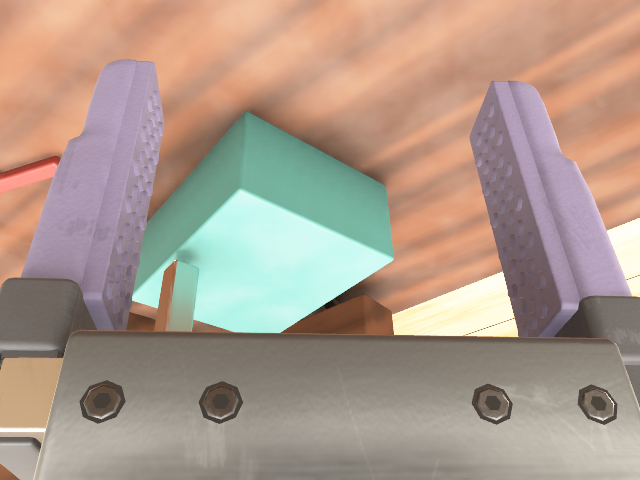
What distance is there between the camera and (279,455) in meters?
0.063

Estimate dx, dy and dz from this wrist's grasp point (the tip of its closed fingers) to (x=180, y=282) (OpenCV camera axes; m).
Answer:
(-0.078, 0.054, 0.198)

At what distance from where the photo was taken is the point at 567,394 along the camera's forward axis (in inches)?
2.77

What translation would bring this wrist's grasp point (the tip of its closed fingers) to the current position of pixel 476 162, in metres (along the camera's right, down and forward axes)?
(0.034, 0.013, 0.002)

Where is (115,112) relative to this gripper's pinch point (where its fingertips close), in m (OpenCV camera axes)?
(-0.038, 0.007, -0.021)

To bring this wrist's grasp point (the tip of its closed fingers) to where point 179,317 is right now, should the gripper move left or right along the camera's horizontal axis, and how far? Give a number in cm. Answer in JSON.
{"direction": "left", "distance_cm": 7.6}

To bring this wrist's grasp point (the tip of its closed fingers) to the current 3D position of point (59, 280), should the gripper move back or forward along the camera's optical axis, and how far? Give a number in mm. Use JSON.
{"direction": "back", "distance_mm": 45}

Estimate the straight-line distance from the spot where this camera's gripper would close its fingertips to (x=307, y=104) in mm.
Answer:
210

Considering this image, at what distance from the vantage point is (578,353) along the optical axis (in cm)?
7.4

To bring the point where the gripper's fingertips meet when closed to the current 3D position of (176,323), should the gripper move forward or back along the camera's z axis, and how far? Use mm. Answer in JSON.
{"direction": "forward", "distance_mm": 184}

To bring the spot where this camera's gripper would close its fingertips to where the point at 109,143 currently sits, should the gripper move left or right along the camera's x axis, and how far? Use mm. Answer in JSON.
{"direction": "left", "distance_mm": 37}

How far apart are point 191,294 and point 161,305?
0.056 feet

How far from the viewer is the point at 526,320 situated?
103 millimetres

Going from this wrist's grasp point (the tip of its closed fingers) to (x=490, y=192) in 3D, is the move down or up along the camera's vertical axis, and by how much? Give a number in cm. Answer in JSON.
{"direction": "down", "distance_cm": 2.0}

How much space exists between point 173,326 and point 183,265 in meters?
0.039

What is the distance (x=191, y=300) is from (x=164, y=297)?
0.015 meters

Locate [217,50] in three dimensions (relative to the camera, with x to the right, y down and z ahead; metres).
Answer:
(-0.053, -0.097, 0.301)

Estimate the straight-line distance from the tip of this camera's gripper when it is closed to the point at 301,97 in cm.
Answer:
20.6

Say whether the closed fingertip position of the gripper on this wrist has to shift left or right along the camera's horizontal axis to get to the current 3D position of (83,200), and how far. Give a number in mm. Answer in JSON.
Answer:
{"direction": "left", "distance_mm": 38}

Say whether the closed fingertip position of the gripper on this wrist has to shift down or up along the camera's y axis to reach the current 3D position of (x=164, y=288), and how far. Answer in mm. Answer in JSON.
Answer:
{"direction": "down", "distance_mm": 57}
